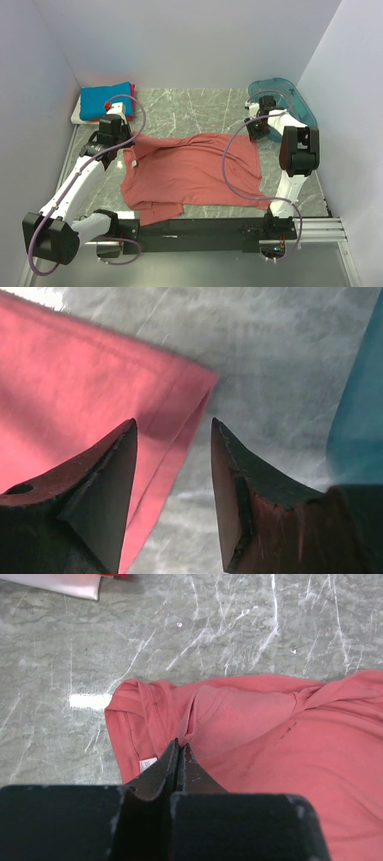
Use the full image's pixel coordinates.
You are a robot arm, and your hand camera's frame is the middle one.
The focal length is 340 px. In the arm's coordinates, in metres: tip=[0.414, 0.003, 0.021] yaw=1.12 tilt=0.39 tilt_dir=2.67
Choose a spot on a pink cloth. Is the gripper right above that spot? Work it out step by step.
Pink cloth: pixel (15, 354)
Spot straight below the gripper: (173, 419)
Offset right in the picture ≈ -0.066 m
Offset up in the picture ≈ 0.033 m
Picture right, in the arm's axes = (cos(yaw), sin(yaw)) = (cos(1.12), sin(1.12)) = (0.436, 0.900)
Picture up, in the arm's axes = (-sin(yaw), cos(yaw)) = (-0.900, 0.436)
Move = offset right × picture right + offset up × picture up = -0.066 × (0.436, 0.900) + 0.033 × (-0.900, 0.436) = (-0.058, -0.045) m
New position = tip + move = (0.414, 0.003) + (-0.058, -0.045) = (0.356, -0.042) m
Length of the move = √((-0.058)² + (-0.045)²) = 0.073 m
Lined up (within 0.02 m)? 0.073 ≥ 0.02, so no
